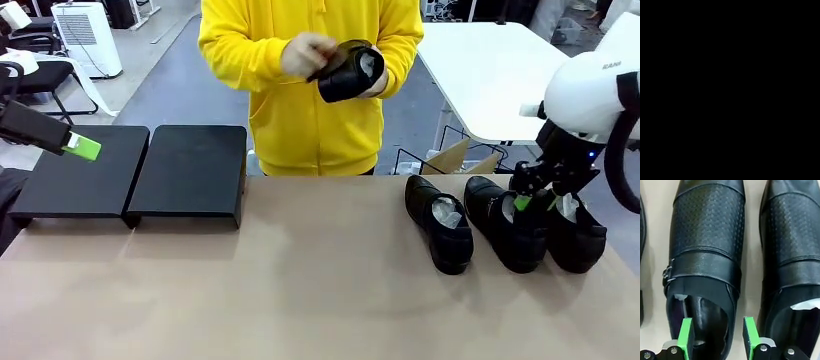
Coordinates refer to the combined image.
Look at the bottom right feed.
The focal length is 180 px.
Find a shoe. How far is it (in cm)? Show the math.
Pixel: (706, 229)
Edges: (668, 265), (740, 270)
Span in the image = √((740 - 668)² + (270 - 265)²) = 72 px
Real span ≈ 6.8 cm
Distance from the camera = focal length × real span / span in the image = 180 × 6.8 / 72 = 17.0 cm
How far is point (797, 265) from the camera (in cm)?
14.6
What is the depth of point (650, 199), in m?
0.214
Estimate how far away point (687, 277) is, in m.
0.144
